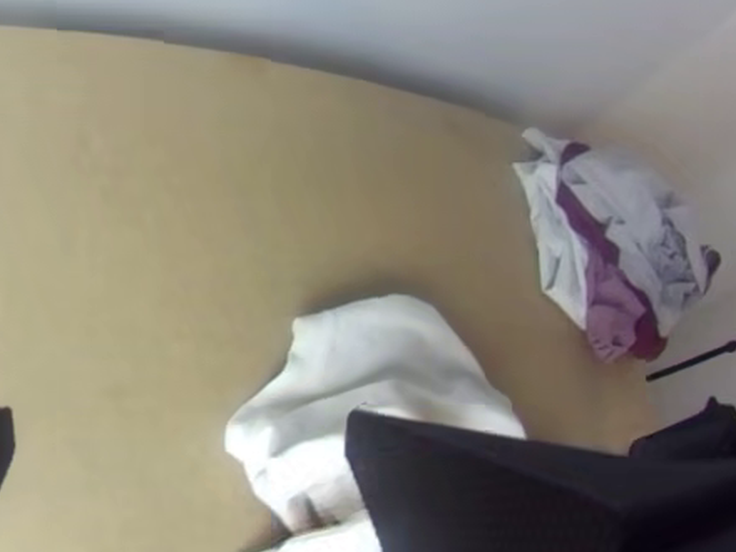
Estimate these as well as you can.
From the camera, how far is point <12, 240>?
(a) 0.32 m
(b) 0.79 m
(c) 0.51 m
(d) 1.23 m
a
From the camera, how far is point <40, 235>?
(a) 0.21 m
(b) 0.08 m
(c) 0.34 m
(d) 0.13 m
c
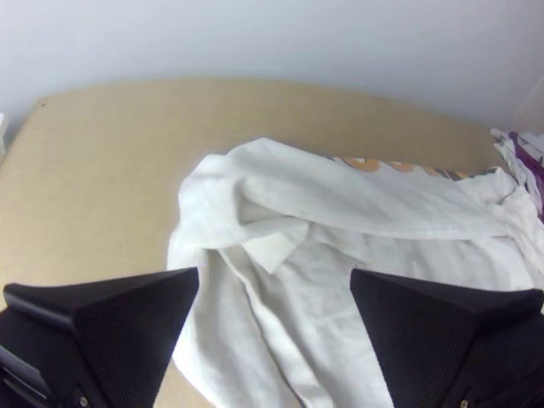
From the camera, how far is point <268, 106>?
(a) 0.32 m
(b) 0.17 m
a
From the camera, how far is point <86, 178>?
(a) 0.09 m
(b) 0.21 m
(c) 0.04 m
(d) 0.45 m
b
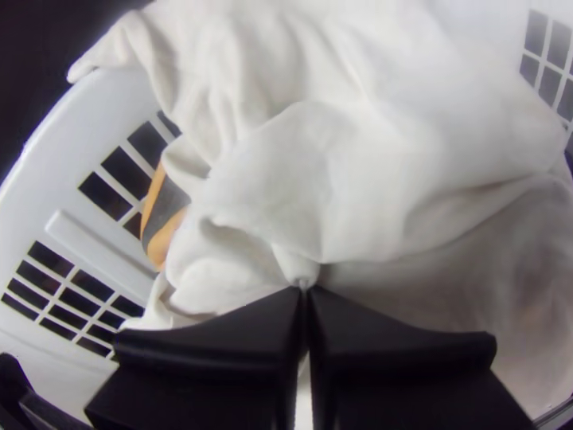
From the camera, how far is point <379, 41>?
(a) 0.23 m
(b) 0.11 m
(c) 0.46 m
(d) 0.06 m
b
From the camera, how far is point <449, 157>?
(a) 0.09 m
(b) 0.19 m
a
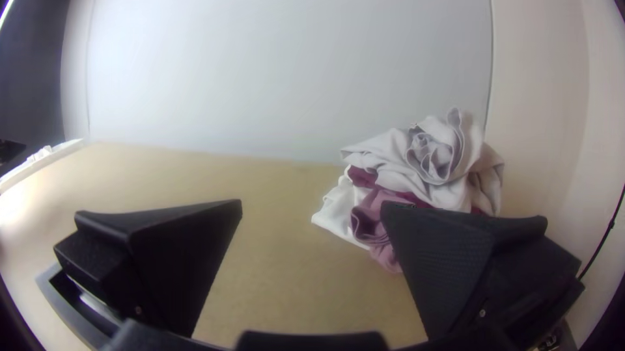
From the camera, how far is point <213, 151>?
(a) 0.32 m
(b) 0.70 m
b
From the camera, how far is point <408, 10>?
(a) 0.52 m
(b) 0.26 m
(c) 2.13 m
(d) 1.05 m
a
